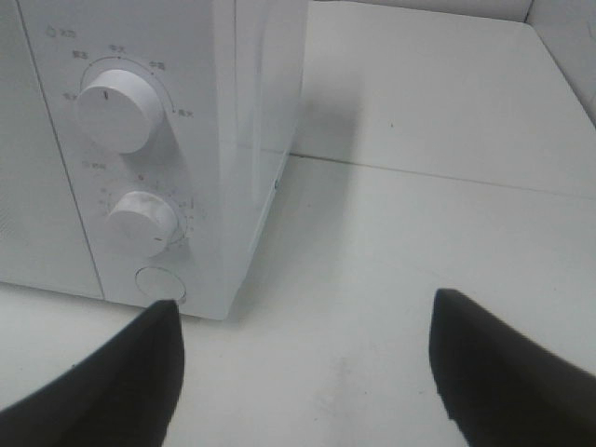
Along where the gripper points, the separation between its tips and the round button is 173 mm.
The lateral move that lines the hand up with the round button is 89 mm to the left.
